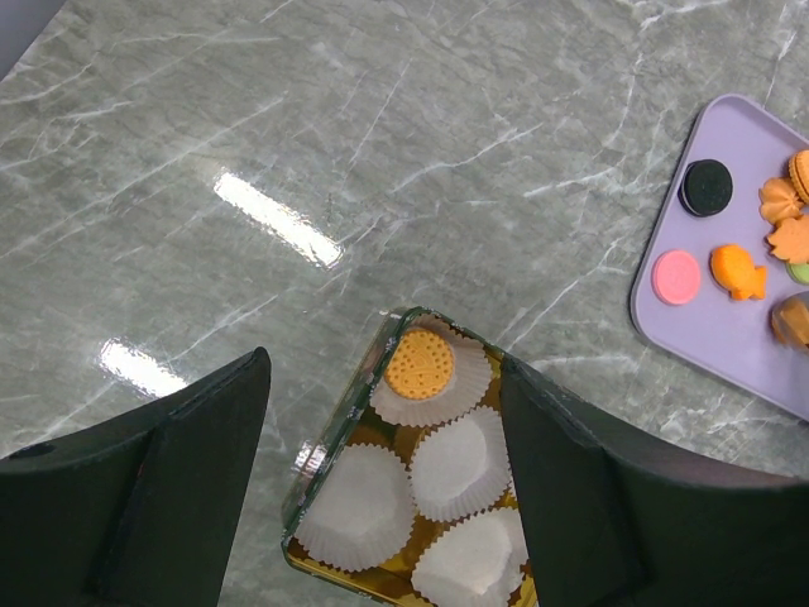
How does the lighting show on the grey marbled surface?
Bright white reflections of the lights show as glare on the shiny surface.
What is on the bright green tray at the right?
The tray at the right is light purple, not green, and it holds several small items, including an orange fish-shaped piece.
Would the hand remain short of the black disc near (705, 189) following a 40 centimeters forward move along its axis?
no
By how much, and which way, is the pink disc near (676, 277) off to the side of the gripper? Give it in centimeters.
22.5 centimeters to the right
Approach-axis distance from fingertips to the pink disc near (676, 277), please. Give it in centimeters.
19.3 centimeters
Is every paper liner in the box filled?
No, some are empty.
